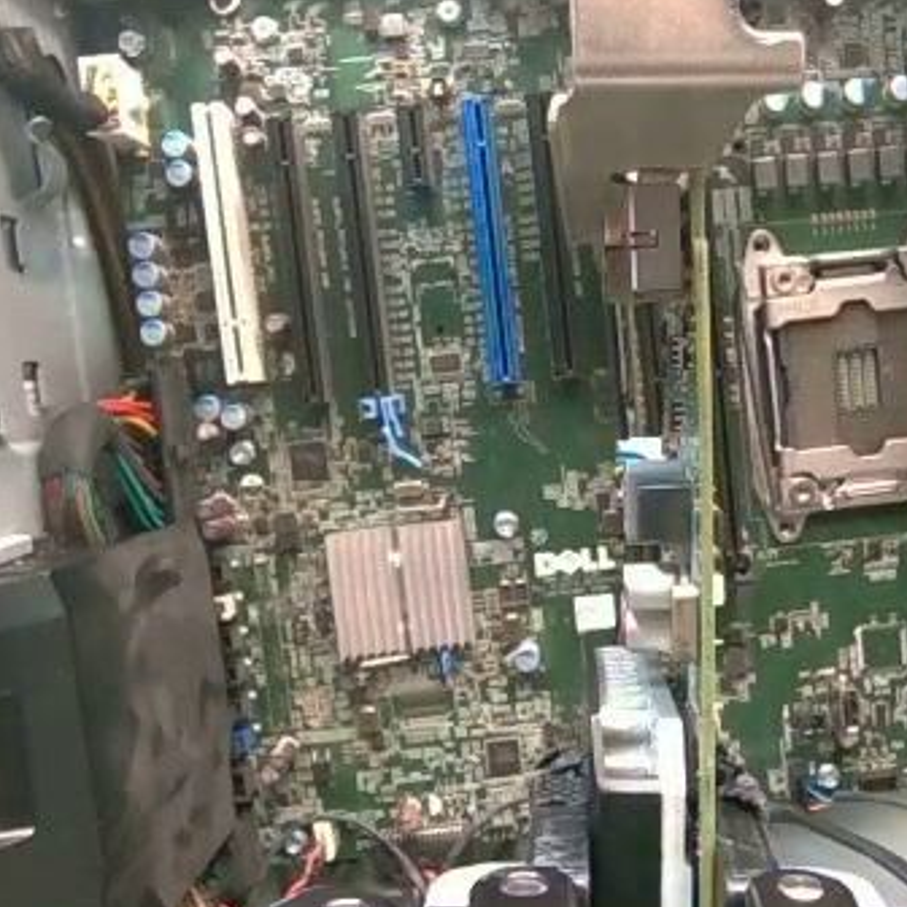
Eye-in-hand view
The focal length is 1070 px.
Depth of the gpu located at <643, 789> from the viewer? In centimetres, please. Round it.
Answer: ~12 cm
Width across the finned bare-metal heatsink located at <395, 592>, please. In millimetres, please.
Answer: ~44 mm
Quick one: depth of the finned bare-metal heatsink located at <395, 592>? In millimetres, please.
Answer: ~348 mm
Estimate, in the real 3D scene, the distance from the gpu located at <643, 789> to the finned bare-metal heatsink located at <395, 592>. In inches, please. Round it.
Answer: ~9 in
